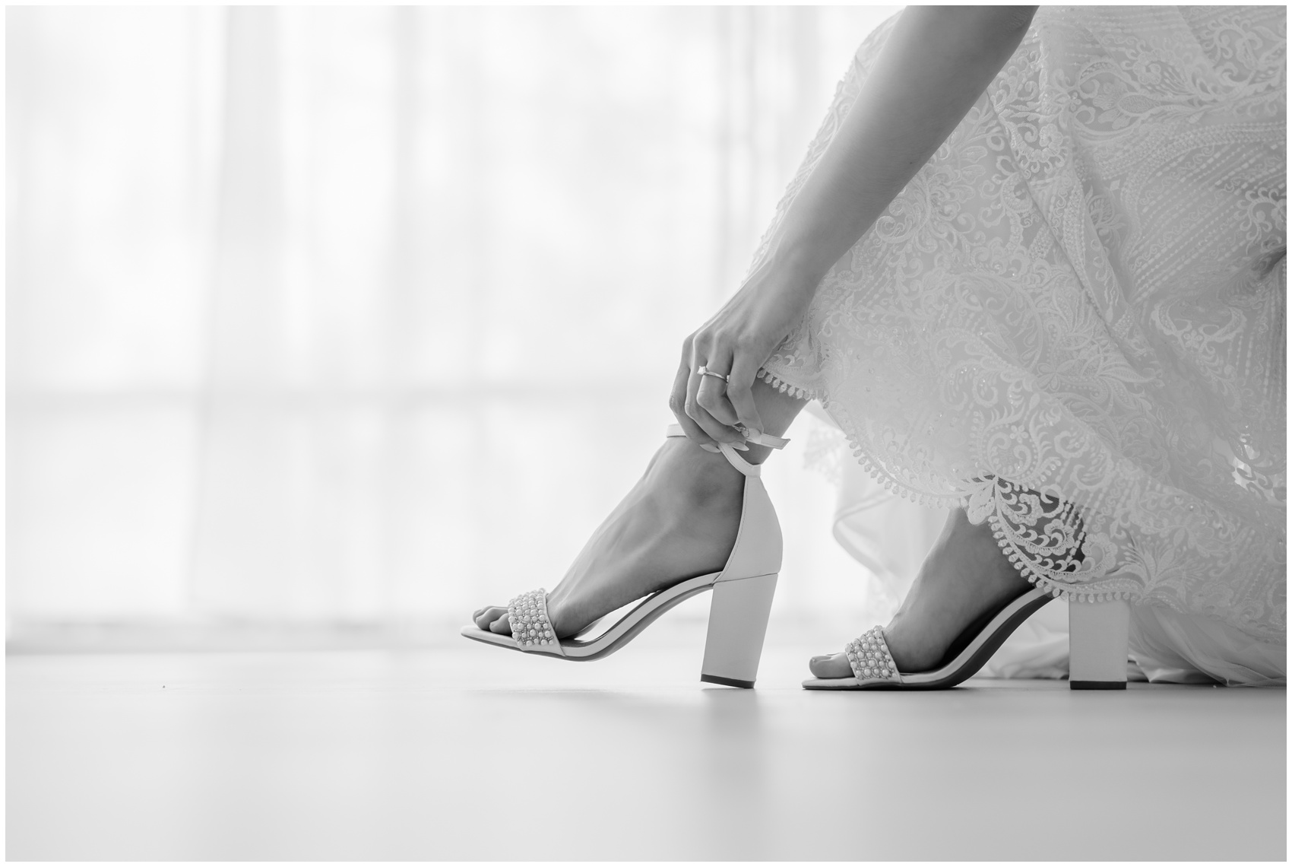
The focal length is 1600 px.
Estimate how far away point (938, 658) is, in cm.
108.4
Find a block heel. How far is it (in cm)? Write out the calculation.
Pixel: (736, 630)
Edges: (723, 684), (752, 578)
Size in the image = sqrt((752 - 723)**2 + (684 - 578)**2) = 110 px
Actual size ~ 7.6 cm
Depth = focal length * actual size / size in the image = 1600 * 7.6 / 110 = 110.5 cm
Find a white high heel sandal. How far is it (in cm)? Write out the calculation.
Pixel: (985, 641)
Edges: (804, 682), (1127, 633)
Size in the image = sqrt((1127 - 804)**2 + (682 - 633)**2) = 327 px
Actual size ~ 22.0 cm
Depth = focal length * actual size / size in the image = 1600 * 22.0 / 327 = 107.6 cm
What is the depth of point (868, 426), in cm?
105.8
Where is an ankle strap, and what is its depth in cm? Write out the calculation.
Pixel: (736, 454)
Edges: (664, 434), (783, 447)
Size in the image = sqrt((783 - 664)**2 + (447 - 434)**2) = 120 px
Actual size ~ 8.2 cm
Depth = focal length * actual size / size in the image = 1600 * 8.2 / 120 = 109.3 cm
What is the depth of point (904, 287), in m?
1.06
